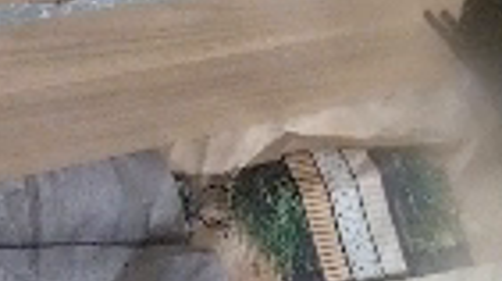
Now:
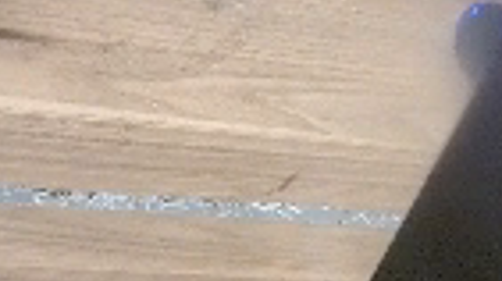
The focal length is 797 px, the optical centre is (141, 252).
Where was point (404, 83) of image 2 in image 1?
out of view
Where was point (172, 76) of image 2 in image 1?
out of view
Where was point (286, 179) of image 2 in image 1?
out of view
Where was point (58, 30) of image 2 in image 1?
out of view
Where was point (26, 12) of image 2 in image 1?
out of view
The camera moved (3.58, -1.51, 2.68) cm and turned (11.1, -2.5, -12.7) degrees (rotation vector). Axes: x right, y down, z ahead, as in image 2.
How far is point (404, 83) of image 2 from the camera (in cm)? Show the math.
Same point in image 1: out of view, so can't triangulate
Depth by eye ≈ 31.2 cm
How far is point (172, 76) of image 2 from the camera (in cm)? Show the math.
Same point in image 1: out of view, so can't triangulate
Depth by eye ≈ 29.8 cm
